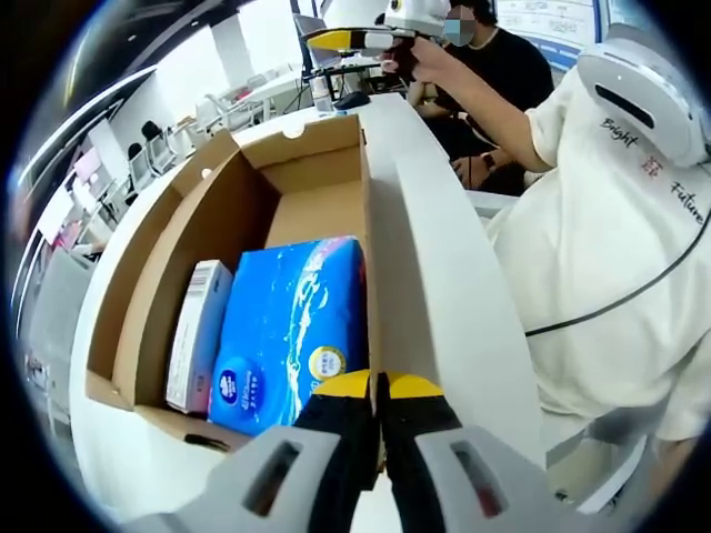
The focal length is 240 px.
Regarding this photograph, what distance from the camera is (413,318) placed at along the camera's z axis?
183 millimetres

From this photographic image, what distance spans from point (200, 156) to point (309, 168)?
0.533 feet

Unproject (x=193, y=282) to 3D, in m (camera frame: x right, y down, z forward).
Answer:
(-0.137, 0.009, 0.143)

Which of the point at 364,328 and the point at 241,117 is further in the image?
the point at 241,117

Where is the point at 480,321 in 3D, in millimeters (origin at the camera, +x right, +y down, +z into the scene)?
(88, 41, 172)

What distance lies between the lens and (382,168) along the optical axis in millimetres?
307

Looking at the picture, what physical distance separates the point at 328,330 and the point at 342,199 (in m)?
0.19

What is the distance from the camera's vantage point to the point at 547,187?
22.0cm

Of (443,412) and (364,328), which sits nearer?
(443,412)

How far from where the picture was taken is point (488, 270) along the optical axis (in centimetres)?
19.7

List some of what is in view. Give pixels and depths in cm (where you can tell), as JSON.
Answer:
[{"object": "shoe box", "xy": [239, 239], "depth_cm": 22.5}, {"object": "white table", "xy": [428, 278], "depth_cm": 20.1}, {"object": "white shirt", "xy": [606, 255]}, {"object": "white carton", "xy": [199, 331], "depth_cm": 12.0}, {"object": "blue tissue pack", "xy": [291, 328], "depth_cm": 12.4}]

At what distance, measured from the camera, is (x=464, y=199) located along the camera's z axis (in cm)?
25.2

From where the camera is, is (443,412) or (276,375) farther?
(276,375)

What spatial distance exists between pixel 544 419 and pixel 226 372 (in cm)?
31.4

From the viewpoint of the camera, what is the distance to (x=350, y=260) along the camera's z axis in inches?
5.81

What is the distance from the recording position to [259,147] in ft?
0.75

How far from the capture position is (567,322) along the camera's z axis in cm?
15.0
